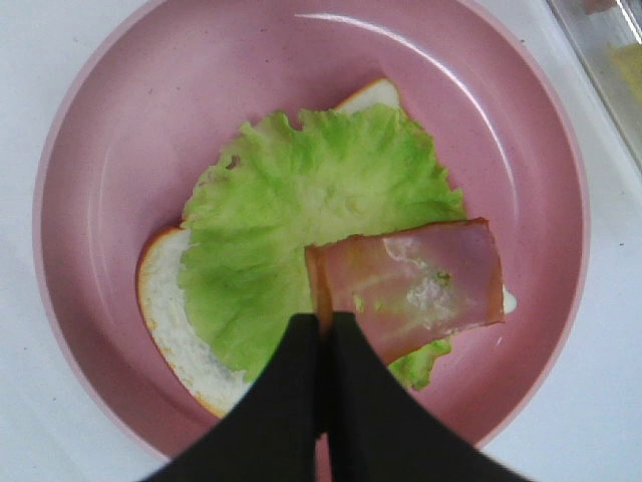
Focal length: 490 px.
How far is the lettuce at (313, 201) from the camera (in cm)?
18.9
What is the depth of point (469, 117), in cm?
20.9
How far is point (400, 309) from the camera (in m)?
0.164
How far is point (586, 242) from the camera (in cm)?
19.6
